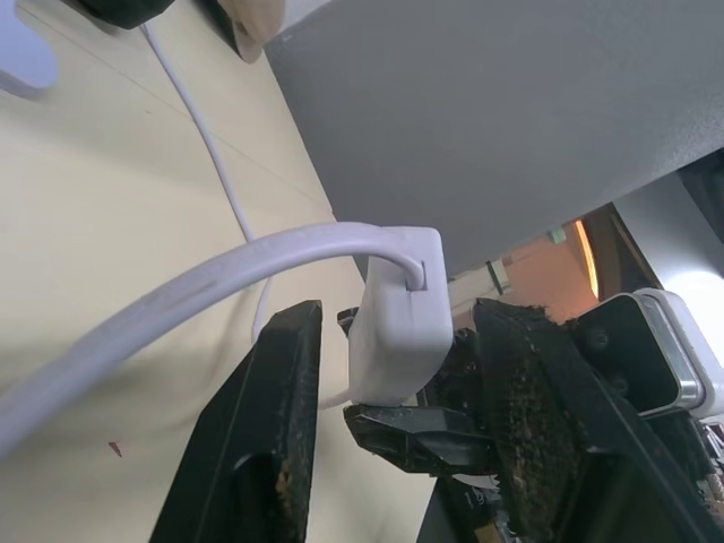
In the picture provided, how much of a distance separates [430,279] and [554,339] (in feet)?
0.087

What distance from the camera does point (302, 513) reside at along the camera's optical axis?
0.073 m

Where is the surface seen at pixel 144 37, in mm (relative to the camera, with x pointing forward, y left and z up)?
(344, 170, 185)

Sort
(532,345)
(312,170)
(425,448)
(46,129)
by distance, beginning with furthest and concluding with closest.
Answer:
1. (312,170)
2. (46,129)
3. (425,448)
4. (532,345)

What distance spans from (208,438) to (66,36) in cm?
28.1

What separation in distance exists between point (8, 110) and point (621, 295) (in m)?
0.256

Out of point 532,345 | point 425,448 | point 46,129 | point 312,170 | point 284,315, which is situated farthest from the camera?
point 312,170

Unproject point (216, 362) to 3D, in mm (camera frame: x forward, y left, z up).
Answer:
(237, 77, -48)

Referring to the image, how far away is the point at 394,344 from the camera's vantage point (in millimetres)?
87

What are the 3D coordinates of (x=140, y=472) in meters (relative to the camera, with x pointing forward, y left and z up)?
(0.165, 0.083, -0.075)

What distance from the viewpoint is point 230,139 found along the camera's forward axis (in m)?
0.418

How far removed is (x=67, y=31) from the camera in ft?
0.826

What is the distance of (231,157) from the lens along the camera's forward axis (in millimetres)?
400

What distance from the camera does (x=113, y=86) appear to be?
272mm

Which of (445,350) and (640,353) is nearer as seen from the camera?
(445,350)

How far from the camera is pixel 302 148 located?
72.0cm

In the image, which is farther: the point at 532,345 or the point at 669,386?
the point at 669,386

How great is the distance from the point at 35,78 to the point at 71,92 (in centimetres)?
3.4

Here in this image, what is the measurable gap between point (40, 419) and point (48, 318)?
4.63 inches

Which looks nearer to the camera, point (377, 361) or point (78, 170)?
point (377, 361)

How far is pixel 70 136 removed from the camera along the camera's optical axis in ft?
0.705

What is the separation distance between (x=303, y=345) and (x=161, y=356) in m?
0.146

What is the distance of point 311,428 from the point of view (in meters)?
0.084
